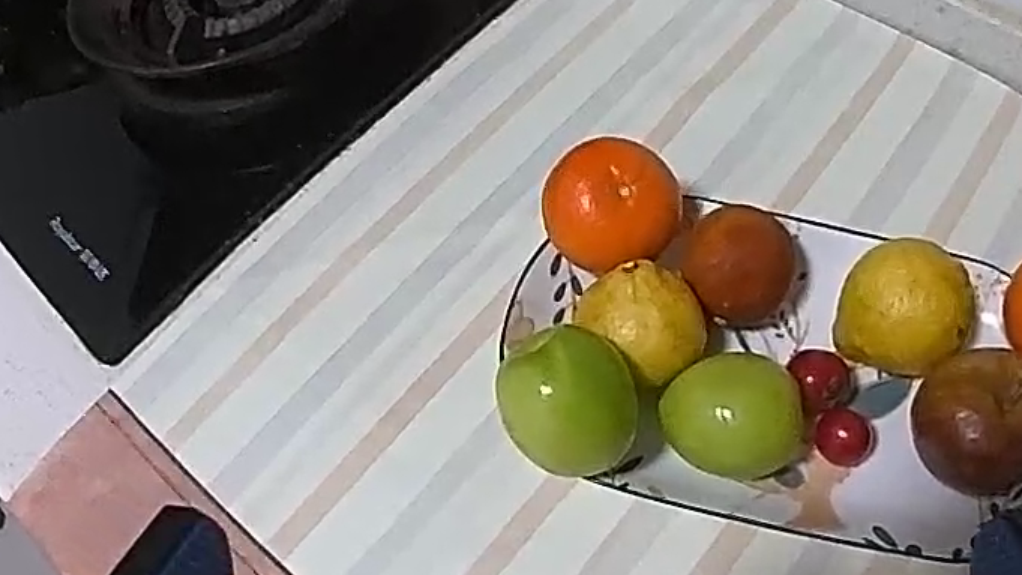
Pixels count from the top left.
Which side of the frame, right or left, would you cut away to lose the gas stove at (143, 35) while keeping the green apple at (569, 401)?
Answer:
left
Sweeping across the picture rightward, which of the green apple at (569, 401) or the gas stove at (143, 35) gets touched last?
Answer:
the green apple
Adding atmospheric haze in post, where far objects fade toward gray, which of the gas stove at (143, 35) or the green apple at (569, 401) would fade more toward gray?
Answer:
the gas stove
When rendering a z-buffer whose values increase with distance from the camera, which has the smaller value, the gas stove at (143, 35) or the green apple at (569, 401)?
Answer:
the green apple
